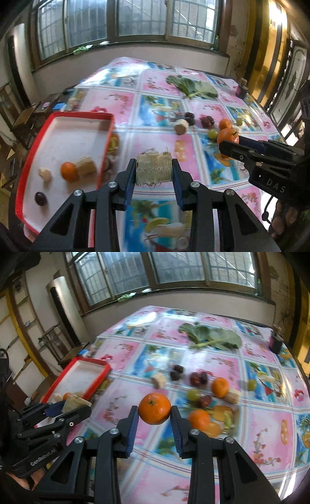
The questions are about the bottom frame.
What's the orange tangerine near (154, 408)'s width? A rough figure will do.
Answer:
roughly 0.03 m
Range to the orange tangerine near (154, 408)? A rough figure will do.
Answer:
It's 0.11 m away.
